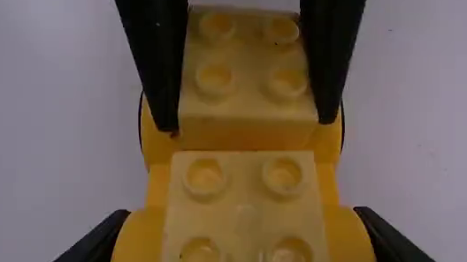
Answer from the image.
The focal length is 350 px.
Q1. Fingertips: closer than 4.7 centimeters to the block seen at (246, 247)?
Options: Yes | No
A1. Yes

